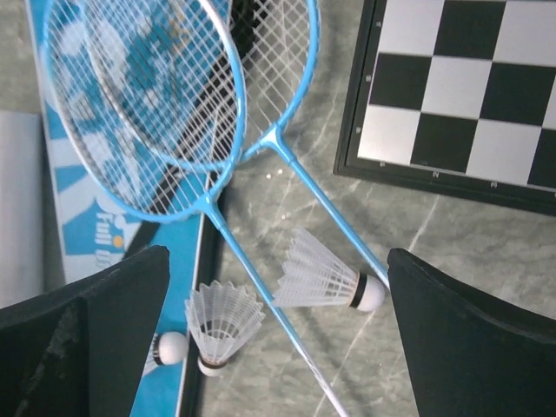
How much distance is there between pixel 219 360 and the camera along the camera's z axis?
313 mm

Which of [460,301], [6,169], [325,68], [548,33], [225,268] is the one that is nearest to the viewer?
[460,301]

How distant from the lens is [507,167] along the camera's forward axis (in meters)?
0.228

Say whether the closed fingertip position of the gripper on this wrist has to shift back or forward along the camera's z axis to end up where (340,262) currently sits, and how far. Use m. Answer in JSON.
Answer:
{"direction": "forward", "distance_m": 0.125}

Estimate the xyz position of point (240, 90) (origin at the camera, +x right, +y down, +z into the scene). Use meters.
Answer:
(-0.027, -0.085, 0.273)

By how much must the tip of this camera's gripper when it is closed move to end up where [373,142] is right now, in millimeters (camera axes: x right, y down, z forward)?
(66, -64, 109)

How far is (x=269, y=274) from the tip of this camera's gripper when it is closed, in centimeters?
17.5

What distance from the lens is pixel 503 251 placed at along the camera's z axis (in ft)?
0.826

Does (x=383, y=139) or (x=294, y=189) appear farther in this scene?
(x=294, y=189)

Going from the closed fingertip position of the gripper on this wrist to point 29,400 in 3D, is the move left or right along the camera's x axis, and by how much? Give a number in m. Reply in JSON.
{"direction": "left", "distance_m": 0.047}

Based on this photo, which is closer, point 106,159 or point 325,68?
point 325,68

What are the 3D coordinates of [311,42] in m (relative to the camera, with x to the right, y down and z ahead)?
(0.023, -0.115, 0.259)

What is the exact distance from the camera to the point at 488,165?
0.232 metres

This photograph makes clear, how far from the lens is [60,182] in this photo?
0.383 meters

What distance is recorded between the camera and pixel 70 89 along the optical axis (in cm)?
36.9

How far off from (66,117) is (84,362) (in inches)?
13.61

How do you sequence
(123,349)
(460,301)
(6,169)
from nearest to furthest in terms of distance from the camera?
(460,301) → (123,349) → (6,169)

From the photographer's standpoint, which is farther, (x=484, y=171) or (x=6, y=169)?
(x=6, y=169)

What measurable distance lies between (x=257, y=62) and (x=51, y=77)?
216 millimetres

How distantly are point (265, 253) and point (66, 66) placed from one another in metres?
0.266

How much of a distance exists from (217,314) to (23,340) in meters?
0.272

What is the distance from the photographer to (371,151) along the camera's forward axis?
0.851 ft

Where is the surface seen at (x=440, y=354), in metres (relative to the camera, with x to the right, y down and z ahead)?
(0.041, 0.037, 0.094)

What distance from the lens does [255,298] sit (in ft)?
1.073

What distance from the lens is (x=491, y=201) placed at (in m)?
0.234

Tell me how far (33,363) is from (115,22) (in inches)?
13.79

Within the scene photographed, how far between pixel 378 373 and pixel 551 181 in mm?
184
